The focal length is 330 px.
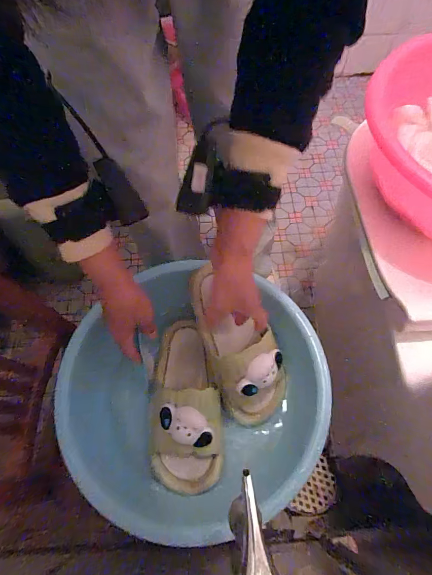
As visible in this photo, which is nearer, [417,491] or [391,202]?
[417,491]

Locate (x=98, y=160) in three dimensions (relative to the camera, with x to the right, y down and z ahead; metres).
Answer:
(-0.120, -0.130, 0.336)

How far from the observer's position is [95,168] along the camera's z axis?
0.331 metres

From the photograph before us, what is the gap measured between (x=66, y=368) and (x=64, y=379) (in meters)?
0.015

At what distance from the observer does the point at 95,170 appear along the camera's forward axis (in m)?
0.330

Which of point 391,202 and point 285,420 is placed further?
point 391,202

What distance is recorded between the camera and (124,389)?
46.5 centimetres

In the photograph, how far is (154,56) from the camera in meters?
0.413

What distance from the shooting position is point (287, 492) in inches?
14.85

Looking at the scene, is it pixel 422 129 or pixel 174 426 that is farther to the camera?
pixel 422 129

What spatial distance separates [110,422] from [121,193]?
293 millimetres

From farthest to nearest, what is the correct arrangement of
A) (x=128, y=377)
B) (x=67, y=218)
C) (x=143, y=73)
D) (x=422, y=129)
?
(x=422, y=129), (x=128, y=377), (x=143, y=73), (x=67, y=218)

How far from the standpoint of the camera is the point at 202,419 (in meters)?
0.430

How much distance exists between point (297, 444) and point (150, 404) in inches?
8.23

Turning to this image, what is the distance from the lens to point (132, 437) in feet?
1.450

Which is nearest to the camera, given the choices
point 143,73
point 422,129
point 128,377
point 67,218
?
point 67,218

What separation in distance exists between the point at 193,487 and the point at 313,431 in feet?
0.563

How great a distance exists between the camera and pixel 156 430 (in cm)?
45.9

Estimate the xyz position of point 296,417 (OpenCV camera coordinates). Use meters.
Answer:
(0.107, 0.171, 0.433)

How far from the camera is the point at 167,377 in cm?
49.5

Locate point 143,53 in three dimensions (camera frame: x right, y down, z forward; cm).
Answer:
(-8.9, -28.8, 40.4)

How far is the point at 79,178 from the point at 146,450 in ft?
1.146

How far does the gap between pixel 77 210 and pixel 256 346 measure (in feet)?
0.890
